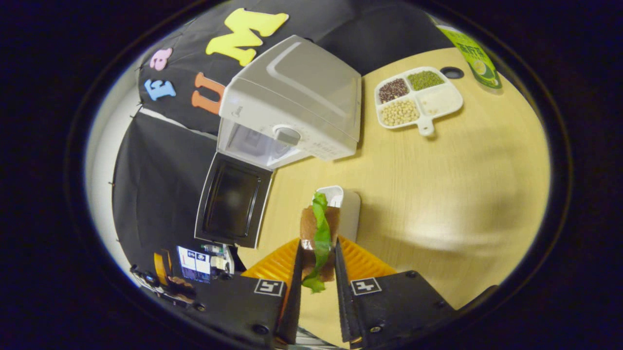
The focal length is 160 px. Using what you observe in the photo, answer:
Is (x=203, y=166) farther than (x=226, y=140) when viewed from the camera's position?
Yes

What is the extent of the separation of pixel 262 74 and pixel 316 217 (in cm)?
21.2

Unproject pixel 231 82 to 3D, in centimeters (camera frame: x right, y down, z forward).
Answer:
(-10.1, -13.3, 13.6)

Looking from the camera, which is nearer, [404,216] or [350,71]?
[404,216]

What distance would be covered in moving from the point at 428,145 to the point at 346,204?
0.151m

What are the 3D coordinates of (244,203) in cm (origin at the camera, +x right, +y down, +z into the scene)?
(-25.3, 10.6, 52.7)

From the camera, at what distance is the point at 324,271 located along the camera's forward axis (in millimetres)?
108

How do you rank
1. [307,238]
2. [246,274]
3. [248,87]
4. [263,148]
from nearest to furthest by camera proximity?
[246,274] < [307,238] < [248,87] < [263,148]

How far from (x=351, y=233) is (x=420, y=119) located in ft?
0.704

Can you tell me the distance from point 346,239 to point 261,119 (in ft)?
0.650

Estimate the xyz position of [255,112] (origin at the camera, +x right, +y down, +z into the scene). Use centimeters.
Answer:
(-7.7, -9.8, 17.9)

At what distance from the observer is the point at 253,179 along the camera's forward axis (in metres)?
0.557

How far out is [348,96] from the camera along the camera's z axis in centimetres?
26.4

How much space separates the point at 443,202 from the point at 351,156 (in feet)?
0.629

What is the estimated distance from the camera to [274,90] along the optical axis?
169 millimetres

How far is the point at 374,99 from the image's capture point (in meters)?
0.286

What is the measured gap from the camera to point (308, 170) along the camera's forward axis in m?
0.402

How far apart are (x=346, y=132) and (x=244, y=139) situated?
442mm

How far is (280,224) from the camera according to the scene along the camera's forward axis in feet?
1.415

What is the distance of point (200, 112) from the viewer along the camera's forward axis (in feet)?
2.115

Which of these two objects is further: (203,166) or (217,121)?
(203,166)

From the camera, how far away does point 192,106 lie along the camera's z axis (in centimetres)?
59.5

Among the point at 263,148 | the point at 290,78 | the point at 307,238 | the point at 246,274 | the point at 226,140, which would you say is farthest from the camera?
the point at 263,148
